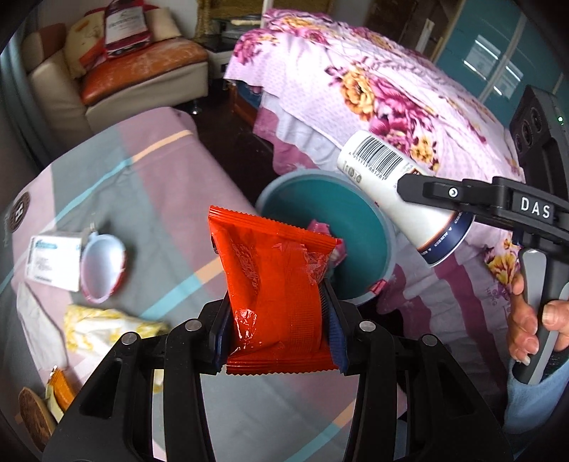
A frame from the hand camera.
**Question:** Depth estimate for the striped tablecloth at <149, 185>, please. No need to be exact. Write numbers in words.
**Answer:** Twenty-four centimetres

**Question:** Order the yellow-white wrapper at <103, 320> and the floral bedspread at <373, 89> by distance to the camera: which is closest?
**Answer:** The yellow-white wrapper

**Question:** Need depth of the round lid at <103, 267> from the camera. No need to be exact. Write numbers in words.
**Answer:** Seventeen centimetres

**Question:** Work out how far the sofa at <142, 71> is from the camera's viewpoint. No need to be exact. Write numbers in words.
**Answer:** Sixty-three centimetres

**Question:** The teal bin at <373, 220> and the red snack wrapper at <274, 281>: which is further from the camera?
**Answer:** The teal bin

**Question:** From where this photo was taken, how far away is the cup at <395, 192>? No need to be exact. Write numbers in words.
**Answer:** Fourteen centimetres

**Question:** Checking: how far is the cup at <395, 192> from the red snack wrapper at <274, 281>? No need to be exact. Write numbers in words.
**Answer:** Ten centimetres

